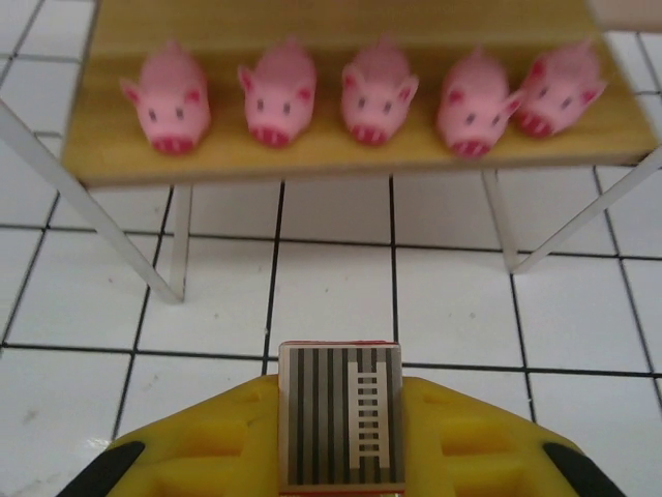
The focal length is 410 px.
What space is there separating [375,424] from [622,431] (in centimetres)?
31.5

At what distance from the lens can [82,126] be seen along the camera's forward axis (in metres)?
0.196

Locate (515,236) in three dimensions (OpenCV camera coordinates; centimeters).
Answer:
(16.5, -1.3, 36.1)

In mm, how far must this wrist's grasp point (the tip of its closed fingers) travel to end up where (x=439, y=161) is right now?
134

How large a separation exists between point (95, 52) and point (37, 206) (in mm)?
203

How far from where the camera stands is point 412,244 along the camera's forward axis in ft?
1.162

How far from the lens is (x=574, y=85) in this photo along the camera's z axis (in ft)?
0.592

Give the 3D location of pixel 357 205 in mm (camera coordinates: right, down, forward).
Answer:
(26, -41, 369)

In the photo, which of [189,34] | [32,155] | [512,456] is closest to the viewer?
[512,456]

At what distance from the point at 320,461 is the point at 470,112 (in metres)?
0.155

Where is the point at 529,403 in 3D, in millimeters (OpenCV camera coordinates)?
(149, 114, 303)

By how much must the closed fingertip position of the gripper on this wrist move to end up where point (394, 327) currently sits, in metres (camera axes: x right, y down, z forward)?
(0.050, 0.026, 0.230)

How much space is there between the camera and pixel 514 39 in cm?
23.0

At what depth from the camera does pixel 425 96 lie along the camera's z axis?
0.209 metres

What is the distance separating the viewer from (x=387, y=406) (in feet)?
0.263

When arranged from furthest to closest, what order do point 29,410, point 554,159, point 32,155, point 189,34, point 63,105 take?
point 63,105 → point 29,410 → point 189,34 → point 554,159 → point 32,155

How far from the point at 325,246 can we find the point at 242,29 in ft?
0.585

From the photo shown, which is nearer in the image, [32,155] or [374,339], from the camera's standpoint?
[32,155]

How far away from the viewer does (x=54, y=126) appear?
15.54 inches

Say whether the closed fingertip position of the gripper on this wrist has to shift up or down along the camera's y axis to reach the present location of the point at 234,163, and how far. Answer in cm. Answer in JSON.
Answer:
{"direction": "up", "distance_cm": 7.5}

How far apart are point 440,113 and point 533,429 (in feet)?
0.511

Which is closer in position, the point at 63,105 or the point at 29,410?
the point at 29,410

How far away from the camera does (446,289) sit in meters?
0.338

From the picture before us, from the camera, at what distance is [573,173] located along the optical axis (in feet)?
1.289

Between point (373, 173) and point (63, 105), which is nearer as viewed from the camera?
point (373, 173)

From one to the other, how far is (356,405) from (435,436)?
1.8 cm

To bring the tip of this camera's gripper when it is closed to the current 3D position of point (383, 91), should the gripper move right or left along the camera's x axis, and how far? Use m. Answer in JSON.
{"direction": "right", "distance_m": 0.022}
